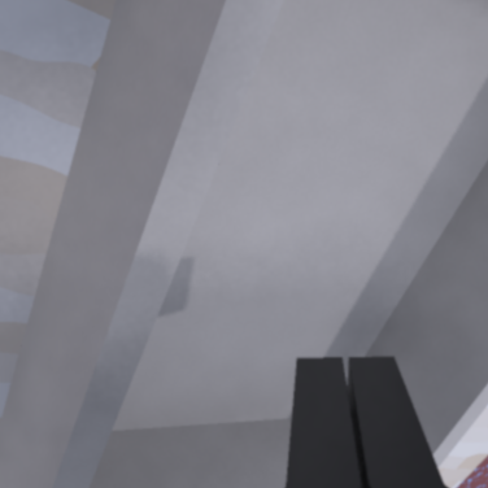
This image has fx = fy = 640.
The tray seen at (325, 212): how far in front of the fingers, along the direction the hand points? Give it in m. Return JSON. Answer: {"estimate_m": 0.040}
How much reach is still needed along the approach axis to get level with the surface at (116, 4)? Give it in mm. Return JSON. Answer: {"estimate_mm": 15}
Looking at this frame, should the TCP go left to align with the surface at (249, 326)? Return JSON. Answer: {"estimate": true}
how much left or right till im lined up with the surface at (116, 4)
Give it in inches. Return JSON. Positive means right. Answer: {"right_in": -1.4}
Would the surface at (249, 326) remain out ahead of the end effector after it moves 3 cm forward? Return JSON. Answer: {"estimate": true}
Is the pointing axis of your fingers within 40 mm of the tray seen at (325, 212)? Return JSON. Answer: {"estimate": true}
